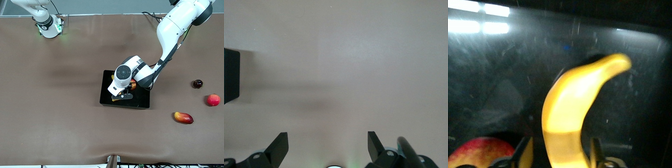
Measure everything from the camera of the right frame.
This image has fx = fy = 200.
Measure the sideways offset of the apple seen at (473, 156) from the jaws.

About 7.5cm left, I think.

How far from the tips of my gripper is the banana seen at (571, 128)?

2.3cm, roughly.

